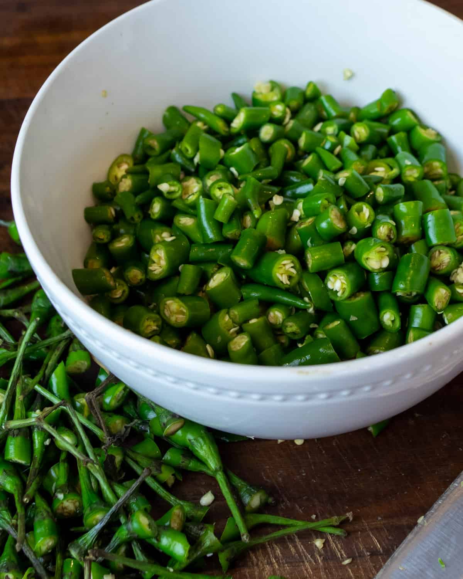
### What is the longest dimension of the green chili pepper @ column 205, row 454?
1: 5.0 cm
2: 9.1 cm
3: 16.6 cm
1

